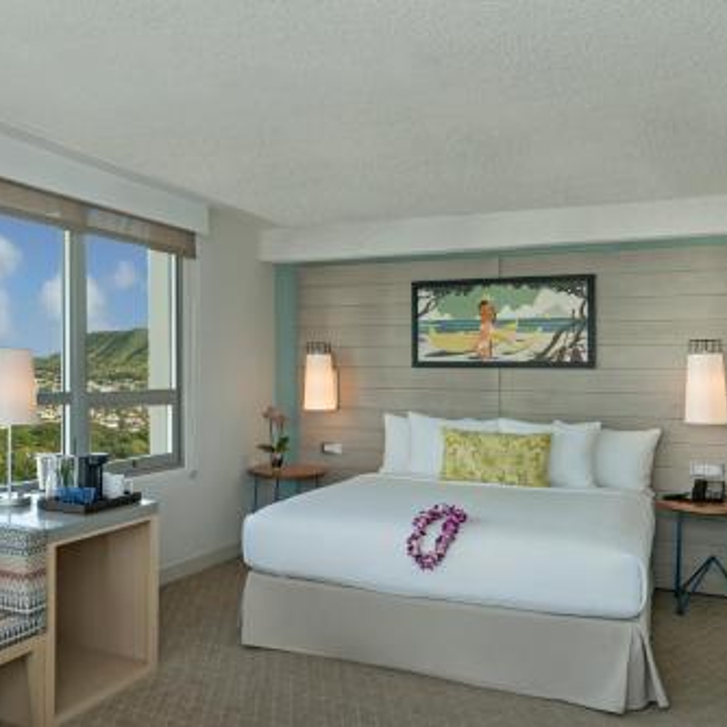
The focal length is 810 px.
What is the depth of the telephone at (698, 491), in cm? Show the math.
Edges: (664, 496), (725, 498)
Physical size across the view: about 36.9 cm
Size in pixels = sqrt((725 - 664)^2 + (498 - 496)^2) = 61 px
Distance from the camera = focal length * physical size / size in pixels = 810 * 36.9 / 61 = 490.0 cm
